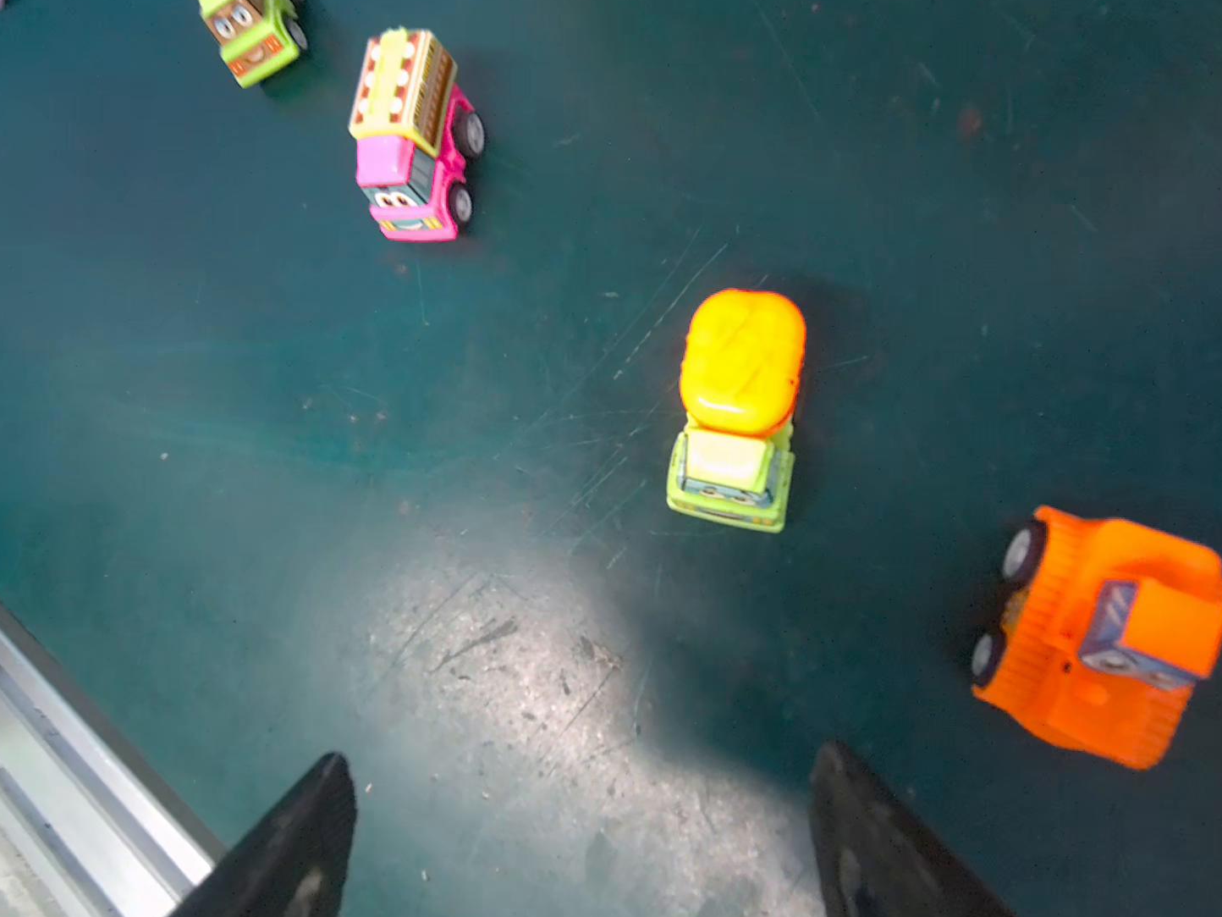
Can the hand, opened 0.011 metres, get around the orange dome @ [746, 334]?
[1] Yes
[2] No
2
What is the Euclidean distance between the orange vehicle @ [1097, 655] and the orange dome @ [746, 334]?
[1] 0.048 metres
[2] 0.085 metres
2
